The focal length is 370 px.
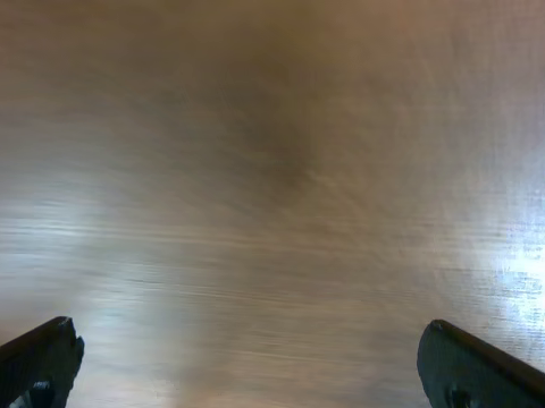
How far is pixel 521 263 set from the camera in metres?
0.144

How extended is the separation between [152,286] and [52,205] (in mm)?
66

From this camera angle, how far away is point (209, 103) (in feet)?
0.488

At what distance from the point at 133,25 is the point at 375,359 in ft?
0.588

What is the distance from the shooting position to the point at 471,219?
0.143 m

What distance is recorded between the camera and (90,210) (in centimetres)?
17.8

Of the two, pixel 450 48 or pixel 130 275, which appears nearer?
pixel 450 48

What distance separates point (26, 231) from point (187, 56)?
134mm

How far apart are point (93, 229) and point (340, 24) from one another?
0.481ft

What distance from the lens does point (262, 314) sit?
0.176 meters

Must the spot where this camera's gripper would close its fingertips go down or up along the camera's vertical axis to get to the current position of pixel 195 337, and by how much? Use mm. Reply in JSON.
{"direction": "down", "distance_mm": 35}

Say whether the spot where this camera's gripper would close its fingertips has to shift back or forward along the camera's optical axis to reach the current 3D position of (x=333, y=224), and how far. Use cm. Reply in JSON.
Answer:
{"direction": "forward", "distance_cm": 6.0}

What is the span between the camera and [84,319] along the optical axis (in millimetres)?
203

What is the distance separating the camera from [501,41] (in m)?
0.123

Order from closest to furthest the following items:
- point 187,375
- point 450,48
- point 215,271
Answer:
point 450,48, point 215,271, point 187,375

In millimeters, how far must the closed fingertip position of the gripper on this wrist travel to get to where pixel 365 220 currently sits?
77

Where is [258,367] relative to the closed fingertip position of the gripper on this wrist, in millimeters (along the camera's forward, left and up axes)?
(93, 1, -49)

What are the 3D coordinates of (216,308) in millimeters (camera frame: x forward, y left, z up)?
(181, 28, -52)

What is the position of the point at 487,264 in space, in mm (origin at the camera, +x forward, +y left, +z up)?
(147, -83, -24)

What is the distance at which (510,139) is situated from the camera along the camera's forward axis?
0.132 metres

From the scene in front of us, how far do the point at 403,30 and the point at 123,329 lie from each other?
195 mm

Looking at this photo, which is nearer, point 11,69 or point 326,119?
point 326,119

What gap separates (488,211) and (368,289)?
5.5cm

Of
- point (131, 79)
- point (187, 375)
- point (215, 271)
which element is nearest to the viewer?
point (131, 79)

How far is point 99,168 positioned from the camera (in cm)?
16.9

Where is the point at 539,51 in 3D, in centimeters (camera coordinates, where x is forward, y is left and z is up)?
(12.2, -8.5, 4.9)

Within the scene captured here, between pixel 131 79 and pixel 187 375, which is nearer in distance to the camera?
pixel 131 79
